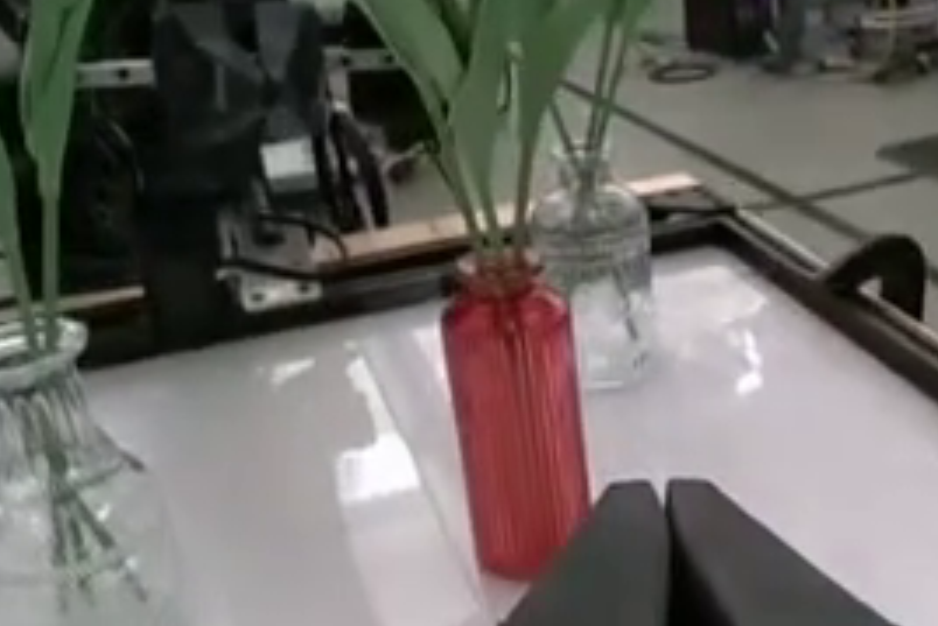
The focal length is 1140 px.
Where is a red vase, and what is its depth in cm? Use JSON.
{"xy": [512, 421], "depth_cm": 44.3}
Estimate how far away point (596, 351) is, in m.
0.625
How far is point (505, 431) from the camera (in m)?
0.445
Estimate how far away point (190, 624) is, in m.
0.470
